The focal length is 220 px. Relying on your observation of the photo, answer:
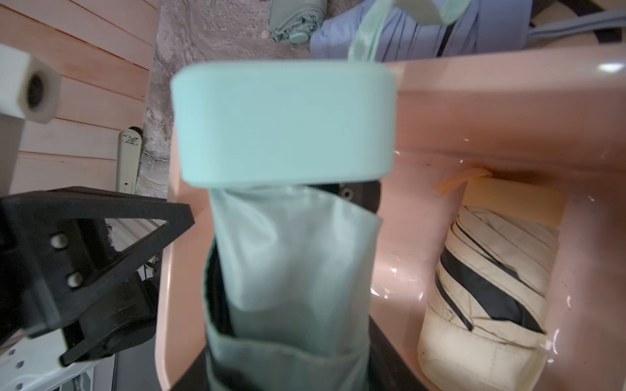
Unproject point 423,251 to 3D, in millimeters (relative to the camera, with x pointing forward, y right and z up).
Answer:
(204, 115, -51)

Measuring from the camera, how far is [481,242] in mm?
156

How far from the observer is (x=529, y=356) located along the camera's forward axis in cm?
13.9

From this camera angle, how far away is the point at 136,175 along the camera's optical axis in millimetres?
449

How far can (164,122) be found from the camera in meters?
0.40

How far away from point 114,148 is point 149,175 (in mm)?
135

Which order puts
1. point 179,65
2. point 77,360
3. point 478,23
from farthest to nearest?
point 179,65 → point 77,360 → point 478,23

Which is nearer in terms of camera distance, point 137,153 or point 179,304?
point 179,304

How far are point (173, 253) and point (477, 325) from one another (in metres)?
0.22

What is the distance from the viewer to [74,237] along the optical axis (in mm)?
114

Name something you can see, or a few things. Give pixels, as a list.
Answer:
- mint-green folded umbrella (288, 253)

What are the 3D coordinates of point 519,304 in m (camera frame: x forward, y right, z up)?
(0.141, 0.142, -0.067)

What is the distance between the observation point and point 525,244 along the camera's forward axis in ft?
0.47

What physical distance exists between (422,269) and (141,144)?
512mm

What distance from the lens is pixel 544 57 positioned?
0.231 ft

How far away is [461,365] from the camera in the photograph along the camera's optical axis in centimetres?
15.3

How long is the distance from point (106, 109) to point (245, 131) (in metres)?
0.57

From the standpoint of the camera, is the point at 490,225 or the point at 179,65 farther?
the point at 179,65
